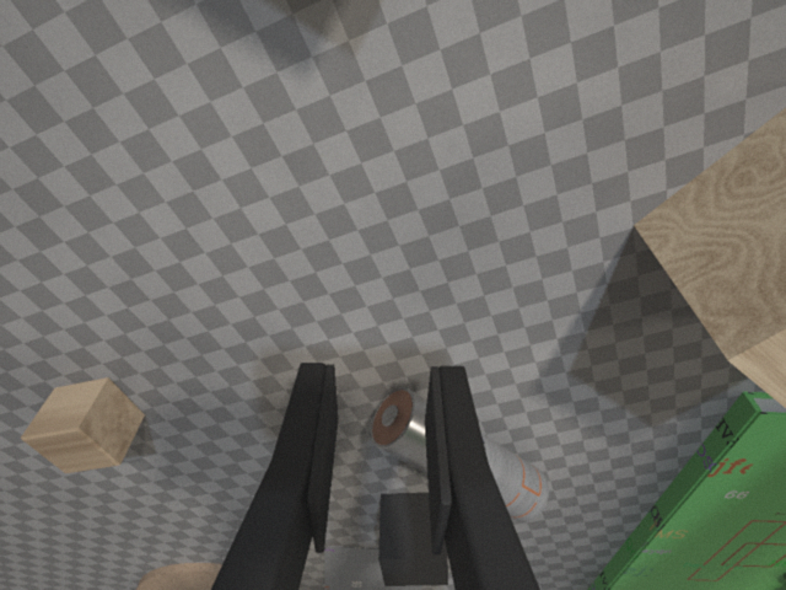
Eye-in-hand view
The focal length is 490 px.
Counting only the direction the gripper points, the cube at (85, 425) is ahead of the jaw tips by 0.8 centimeters.
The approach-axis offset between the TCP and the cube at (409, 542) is 0.6 centimeters.
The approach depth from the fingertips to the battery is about 0.5 centimeters.
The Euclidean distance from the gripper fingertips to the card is 17.8 centimeters.
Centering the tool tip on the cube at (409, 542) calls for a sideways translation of 0.9 centimeters to the right.
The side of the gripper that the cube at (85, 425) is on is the left.
